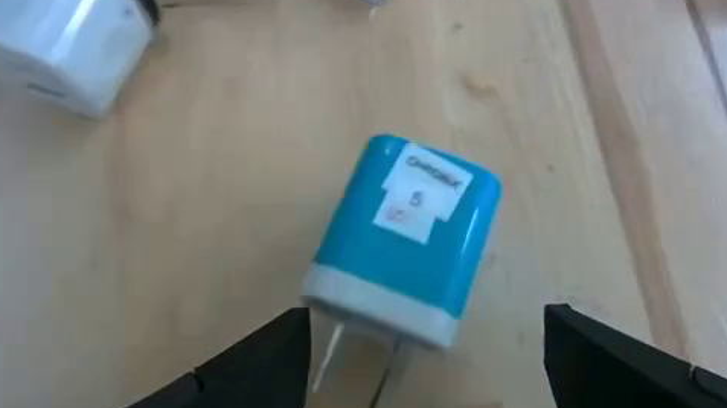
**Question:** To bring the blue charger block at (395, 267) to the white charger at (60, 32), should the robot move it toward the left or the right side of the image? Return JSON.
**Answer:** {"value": "left"}

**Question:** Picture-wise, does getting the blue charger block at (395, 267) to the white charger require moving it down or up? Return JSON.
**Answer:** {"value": "up"}

